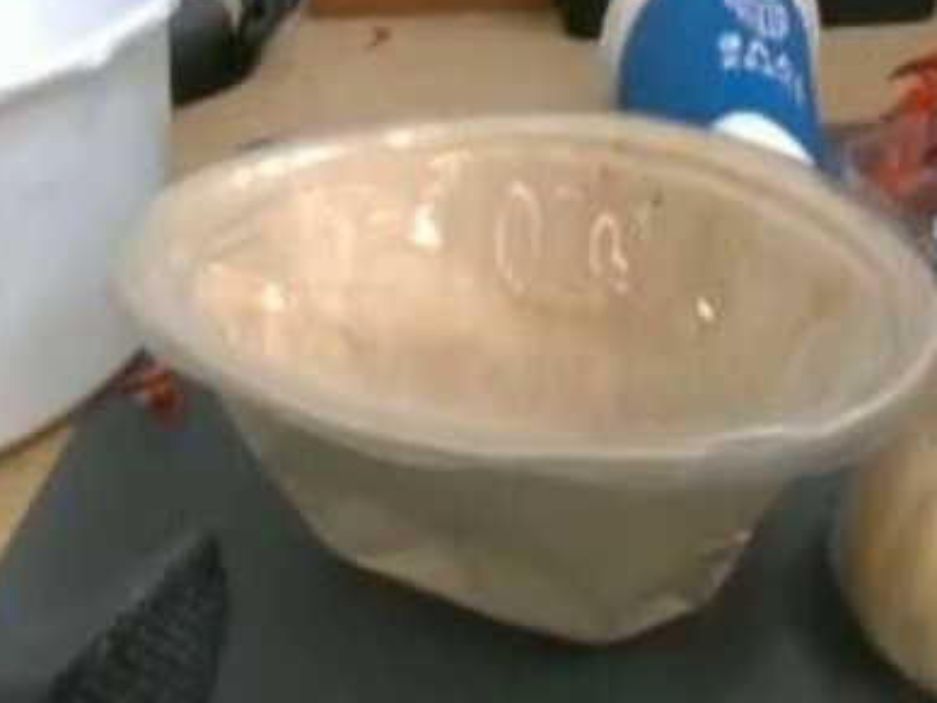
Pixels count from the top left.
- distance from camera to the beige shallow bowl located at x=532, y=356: 33 cm.
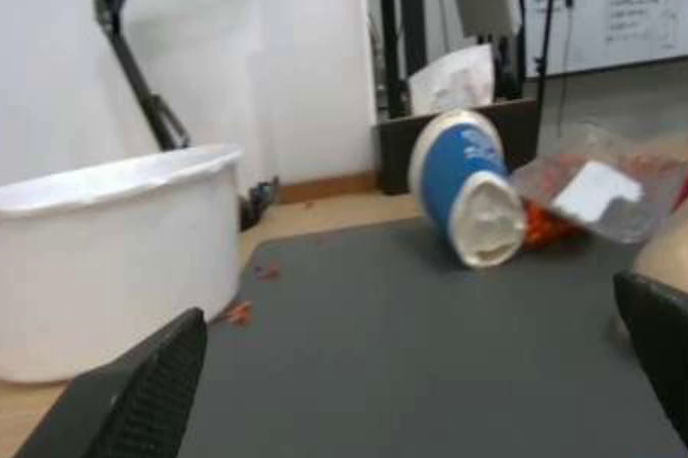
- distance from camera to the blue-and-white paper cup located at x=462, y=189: 37 cm.
